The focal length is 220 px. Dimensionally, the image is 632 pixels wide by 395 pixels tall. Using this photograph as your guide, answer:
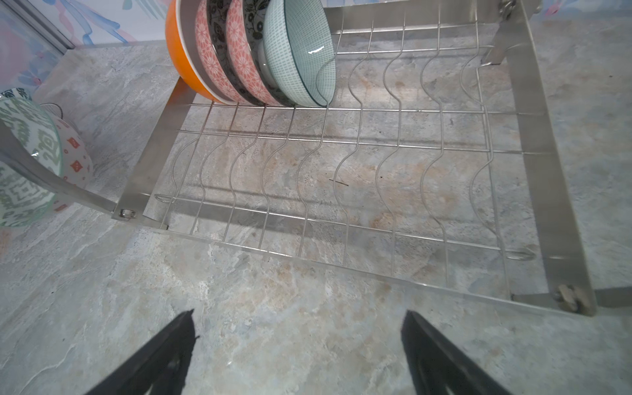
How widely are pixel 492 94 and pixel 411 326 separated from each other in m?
0.302

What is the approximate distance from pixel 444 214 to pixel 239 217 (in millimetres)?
223

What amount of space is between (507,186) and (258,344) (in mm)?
283

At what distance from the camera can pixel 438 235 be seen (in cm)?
21.6

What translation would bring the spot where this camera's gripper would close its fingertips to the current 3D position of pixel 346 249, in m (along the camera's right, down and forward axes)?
(0.049, 0.000, 0.131)

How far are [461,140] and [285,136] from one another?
8.17 inches

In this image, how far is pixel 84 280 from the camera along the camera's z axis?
0.278 metres

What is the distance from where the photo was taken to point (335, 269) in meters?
0.221

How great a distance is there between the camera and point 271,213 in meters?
0.257

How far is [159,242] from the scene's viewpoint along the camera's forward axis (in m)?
0.276

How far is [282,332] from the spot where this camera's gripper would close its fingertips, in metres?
0.138

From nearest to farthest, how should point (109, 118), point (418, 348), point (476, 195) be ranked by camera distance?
point (418, 348) < point (476, 195) < point (109, 118)

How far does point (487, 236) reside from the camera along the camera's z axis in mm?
207

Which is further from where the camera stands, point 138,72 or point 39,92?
point 39,92

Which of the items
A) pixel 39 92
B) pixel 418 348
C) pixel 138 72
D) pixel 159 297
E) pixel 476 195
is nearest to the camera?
pixel 418 348

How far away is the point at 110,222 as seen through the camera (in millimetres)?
304

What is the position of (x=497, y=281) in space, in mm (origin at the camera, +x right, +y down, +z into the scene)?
(174, 69, 193)

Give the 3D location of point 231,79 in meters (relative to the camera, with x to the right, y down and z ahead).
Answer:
(-0.067, -0.110, 0.222)

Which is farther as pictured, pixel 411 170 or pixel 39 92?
pixel 39 92

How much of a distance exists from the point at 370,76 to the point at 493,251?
0.797ft

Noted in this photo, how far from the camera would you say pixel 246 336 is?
217 millimetres

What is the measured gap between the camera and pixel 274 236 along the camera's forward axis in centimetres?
25.0

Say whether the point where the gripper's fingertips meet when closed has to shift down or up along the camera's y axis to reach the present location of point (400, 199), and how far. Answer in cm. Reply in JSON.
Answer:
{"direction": "up", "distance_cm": 4.7}

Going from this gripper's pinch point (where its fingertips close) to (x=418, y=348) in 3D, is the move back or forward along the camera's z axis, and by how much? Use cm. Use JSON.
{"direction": "back", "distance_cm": 1.8}

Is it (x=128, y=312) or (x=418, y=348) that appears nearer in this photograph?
(x=418, y=348)

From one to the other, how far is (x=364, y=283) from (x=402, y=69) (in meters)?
0.269

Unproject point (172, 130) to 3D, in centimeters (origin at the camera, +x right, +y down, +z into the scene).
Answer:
(-15.5, -7.7, 27.3)
